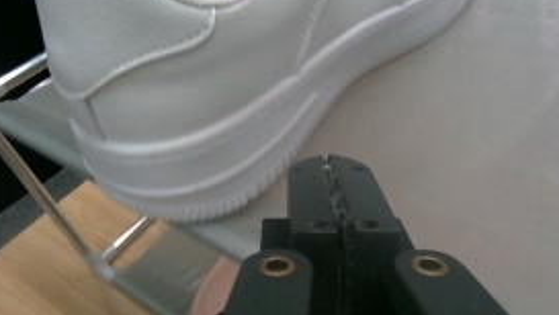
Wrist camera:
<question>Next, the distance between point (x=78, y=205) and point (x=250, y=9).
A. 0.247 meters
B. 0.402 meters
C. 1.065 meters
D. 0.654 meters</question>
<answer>B</answer>
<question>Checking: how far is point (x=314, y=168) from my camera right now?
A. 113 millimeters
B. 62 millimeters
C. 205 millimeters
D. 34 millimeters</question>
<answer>A</answer>
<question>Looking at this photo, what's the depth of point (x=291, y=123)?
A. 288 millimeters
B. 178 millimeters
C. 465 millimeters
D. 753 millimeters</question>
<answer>B</answer>
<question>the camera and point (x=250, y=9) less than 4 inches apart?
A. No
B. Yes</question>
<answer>A</answer>
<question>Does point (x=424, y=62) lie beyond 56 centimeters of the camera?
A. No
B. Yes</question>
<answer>A</answer>
